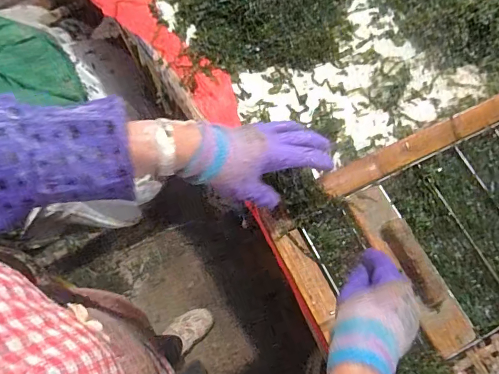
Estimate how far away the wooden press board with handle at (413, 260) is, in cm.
46.2
